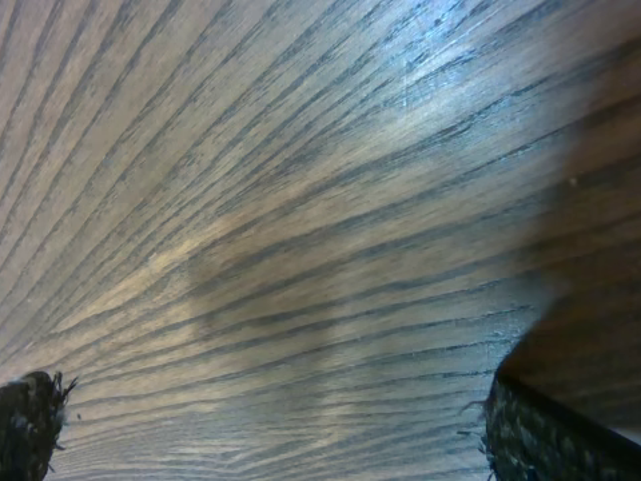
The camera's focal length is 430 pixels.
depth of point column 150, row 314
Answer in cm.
Its depth is about 14.3 cm.

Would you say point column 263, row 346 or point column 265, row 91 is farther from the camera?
Point column 263, row 346 is deeper.

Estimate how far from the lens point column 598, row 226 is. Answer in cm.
Maybe 8.0 cm.

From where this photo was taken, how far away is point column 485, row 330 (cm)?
Depth: 9.6 cm.

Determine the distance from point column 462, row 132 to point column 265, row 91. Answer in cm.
Somewhere around 4.3 cm.

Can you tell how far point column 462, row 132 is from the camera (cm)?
Looks like 8.3 cm.

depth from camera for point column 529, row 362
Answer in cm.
Estimated at 9.5 cm.

